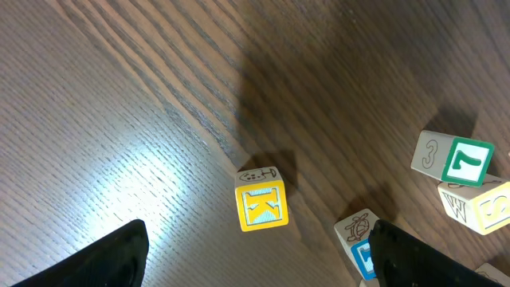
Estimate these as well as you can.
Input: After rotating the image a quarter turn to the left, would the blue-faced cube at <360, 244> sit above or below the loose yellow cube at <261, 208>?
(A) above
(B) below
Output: (A) above
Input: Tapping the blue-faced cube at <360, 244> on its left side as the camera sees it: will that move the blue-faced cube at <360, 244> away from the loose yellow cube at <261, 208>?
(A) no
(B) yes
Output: (B) yes
